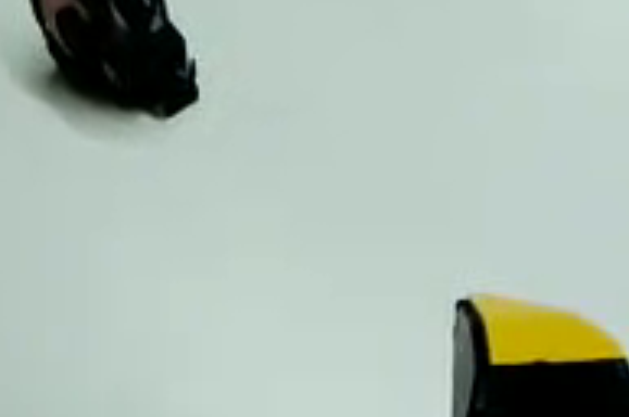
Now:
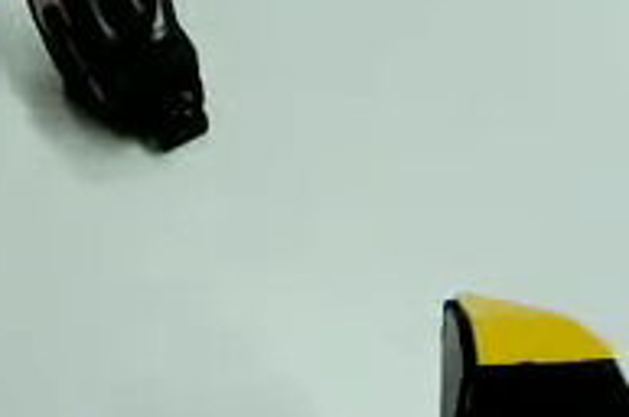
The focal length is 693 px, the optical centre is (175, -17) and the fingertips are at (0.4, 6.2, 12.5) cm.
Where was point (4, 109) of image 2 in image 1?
[18, 100]
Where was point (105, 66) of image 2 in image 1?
[118, 55]
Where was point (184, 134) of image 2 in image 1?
[178, 115]
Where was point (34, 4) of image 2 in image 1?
[42, 10]
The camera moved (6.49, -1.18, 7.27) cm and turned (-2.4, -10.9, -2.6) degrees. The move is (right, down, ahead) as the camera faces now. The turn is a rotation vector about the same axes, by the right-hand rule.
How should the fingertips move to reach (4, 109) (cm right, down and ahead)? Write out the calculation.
Match in image 1: (18, 100)
Lens distortion: small
With the camera's turn undone = (18, 100) rotated by (2.4, 10.9, 2.6) degrees = (149, 64)
Shift in x = 149 - 4 = 145 px
Pixels from centre = 149 - 175 = -26 px
Depth = (focal length · move right - pixels from centre · move ahead) / shift = (693 · 6.49 - (-26) · 7.27) / 145 = (4497.57 - (-189.02)) / 145 = 4686.59 / 145 = 32.3 cm
Right of the camera ≈ -8.2 cm
Down from the camera ≈ 6.1 cm
Offset = (right, down, depth) - fingertips = (-8.2, 6.1, 32.3) - (0.4, 6.2, 12.5) = (-8.6, -0.1, 19.8) cm
Would the fingertips close on that exact spot? no
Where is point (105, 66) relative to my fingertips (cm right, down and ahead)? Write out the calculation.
Match in image 1: (118, 55)
Lens distortion: small
With the camera's turn undone = (118, 55) rotated by (2.4, 10.9, 2.6) degrees = (248, 26)
Shift in x = 248 - 105 = 143 px
Pixels from centre = 248 - 175 = 73 px
Depth = (focal length · move right - pixels from centre · move ahead) / shift = (693 · 6.49 - 73 · 7.27) / 143 = (4497.57 - 530.71) / 143 = 3966.86 / 143 = 27.7 cm
Right of the camera = (x - centre x) · depth / focal length = (105 - 175) · 27.7 / 693 = -2.8 cm
Down from the camera = (y - centre y) · depth / focal length = (66 - (-17)) · 27.7 / 693 = 3.3 cm
Offset = (right, down, depth) - fingertips = (-2.8, 3.3, 27.7) - (0.4, 6.2, 12.5) = (-3.2, -2.9, 15.2) cm
Would the fingertips close on that exact spot? no
